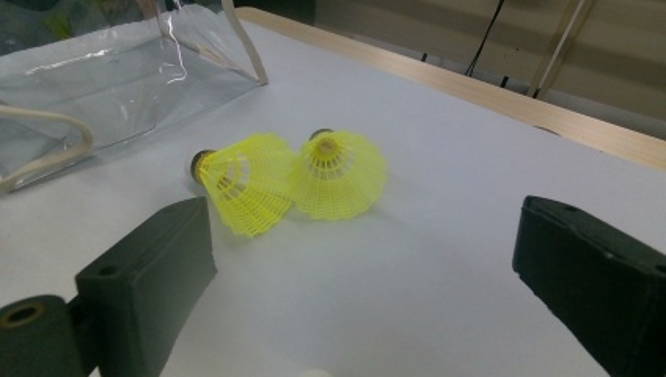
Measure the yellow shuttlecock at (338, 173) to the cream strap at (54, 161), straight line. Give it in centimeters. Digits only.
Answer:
21.4
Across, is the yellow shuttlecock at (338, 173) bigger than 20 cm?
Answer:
no
